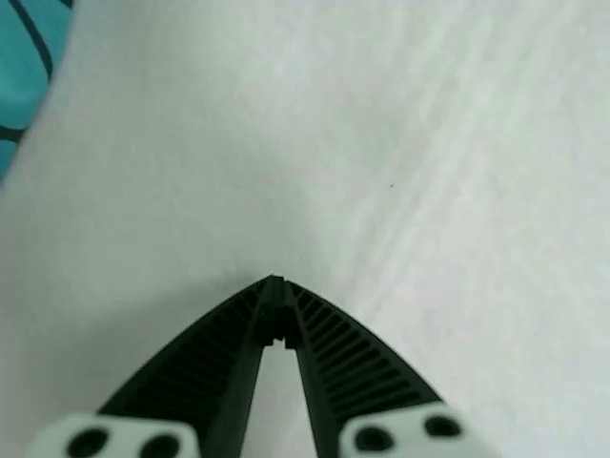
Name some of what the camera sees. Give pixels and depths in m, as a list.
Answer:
- teal shirt [30,57]: 0.123 m

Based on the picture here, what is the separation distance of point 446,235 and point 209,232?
0.236 feet

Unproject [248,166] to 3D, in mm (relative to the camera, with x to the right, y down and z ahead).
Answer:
(-17, -19, 132)

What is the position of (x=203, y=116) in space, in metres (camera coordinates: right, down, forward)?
(-0.031, -0.034, 0.133)

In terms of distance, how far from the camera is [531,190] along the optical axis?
0.123 m

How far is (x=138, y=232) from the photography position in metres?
0.137

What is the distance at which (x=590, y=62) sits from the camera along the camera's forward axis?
0.392ft

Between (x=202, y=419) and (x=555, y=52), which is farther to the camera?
(x=555, y=52)

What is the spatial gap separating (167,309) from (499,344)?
10.2cm

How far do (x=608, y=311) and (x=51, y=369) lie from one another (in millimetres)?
173

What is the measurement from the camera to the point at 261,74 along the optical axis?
130 mm

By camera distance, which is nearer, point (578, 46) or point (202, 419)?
point (202, 419)

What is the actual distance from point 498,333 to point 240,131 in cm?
9.7

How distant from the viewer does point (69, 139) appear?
0.453ft

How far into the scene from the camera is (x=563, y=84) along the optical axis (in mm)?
121

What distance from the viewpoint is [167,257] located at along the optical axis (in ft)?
0.448

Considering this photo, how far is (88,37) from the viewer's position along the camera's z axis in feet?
0.443
